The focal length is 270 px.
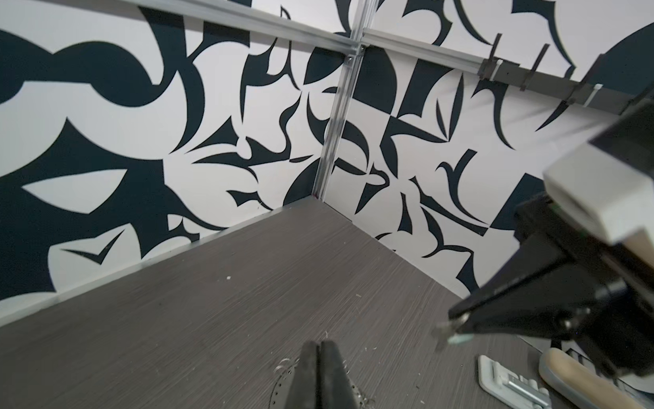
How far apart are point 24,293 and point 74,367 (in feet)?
0.498

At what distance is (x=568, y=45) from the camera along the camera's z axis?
49.6cm

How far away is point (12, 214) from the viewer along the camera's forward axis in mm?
336

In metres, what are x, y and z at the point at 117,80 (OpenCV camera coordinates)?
(-0.297, -0.163, 0.363)

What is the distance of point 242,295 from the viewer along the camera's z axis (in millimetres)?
490

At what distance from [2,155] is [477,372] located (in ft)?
2.528

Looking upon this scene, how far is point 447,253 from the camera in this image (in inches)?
28.30

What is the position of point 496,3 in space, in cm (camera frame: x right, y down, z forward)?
(33.3, -37.1, 54.0)

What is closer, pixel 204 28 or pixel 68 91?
pixel 68 91

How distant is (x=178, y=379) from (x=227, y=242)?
279mm

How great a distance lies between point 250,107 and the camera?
1.840 feet

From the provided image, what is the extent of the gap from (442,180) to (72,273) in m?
0.772

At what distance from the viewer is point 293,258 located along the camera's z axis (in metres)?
0.609

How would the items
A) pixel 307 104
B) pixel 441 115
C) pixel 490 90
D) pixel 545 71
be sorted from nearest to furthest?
pixel 545 71 → pixel 490 90 → pixel 441 115 → pixel 307 104

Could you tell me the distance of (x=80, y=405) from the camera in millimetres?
305

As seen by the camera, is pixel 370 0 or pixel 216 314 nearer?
pixel 216 314

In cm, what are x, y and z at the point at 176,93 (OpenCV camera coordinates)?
(-25.1, -17.3, 43.3)

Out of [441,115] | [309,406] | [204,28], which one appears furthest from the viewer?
[441,115]

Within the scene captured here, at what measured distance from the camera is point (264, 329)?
447 mm

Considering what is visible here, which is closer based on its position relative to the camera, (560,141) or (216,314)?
(216,314)

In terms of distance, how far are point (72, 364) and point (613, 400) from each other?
32.81 inches

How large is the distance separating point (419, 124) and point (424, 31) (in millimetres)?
194

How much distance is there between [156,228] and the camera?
0.506 metres
